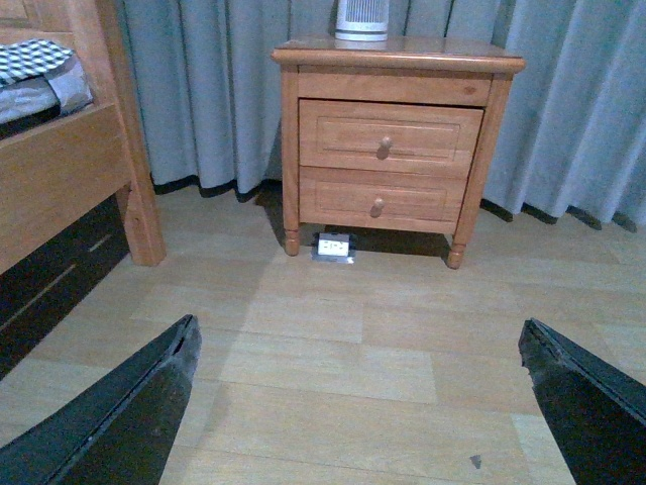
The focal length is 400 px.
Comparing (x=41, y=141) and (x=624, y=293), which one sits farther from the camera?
(x=624, y=293)

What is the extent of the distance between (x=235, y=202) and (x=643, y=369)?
3.695ft

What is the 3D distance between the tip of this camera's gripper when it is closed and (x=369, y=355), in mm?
705

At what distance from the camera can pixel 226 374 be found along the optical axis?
0.728m

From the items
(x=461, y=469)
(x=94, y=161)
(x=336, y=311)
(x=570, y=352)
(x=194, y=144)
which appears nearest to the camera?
(x=570, y=352)

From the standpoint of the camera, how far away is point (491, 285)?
974 mm

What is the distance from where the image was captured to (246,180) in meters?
1.226

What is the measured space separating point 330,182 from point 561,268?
0.647 meters

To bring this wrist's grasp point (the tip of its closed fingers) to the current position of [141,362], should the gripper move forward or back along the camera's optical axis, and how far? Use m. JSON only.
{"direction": "back", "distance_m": 0.022}

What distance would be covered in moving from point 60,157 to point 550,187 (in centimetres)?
120.8

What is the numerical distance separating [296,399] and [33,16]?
2.626ft

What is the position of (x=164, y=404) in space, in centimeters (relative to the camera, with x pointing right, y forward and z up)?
(-3.3, 8.3, -3.2)

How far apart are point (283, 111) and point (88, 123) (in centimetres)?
35.9

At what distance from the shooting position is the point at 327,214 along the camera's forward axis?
3.101 ft

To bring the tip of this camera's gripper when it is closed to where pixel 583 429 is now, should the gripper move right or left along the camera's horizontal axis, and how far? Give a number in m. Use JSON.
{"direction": "right", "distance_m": 0.044}

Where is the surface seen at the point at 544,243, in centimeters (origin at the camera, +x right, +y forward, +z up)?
(63.2, 114.1, 1.5)

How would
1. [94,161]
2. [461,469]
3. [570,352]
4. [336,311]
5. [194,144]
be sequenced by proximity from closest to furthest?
1. [570,352]
2. [461,469]
3. [94,161]
4. [336,311]
5. [194,144]

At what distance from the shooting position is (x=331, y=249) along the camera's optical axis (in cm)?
104.9

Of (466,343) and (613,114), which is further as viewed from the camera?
(613,114)

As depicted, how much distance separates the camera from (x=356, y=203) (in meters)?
0.921

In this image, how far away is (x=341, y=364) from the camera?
2.480 feet

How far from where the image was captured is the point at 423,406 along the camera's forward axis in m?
0.679

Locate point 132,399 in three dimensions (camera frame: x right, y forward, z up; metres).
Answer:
(-0.034, 0.072, -0.027)

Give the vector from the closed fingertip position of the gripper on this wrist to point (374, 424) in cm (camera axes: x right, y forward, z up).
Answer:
(7.6, 54.7, -26.4)

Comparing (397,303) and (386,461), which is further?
(397,303)

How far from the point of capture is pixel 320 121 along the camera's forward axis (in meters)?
0.838
